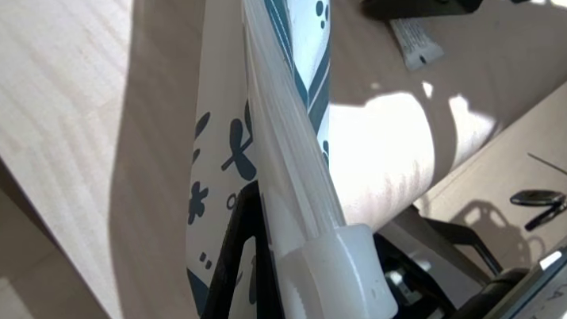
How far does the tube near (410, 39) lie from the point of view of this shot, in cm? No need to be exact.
Roughly 30 centimetres from the viewpoint.
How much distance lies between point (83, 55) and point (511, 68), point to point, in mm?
Best guess: 244 millimetres.
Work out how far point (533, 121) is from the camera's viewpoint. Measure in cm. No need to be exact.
135 centimetres or so.
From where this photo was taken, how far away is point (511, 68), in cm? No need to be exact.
Close to 33 centimetres.
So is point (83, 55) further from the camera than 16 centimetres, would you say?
yes
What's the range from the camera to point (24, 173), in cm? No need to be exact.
Roughly 22 centimetres from the viewpoint.
